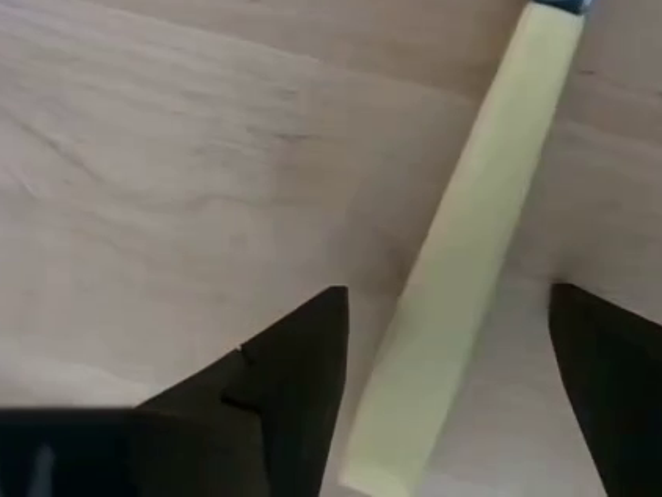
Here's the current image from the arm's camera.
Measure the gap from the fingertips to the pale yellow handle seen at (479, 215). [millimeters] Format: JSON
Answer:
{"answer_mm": 26}
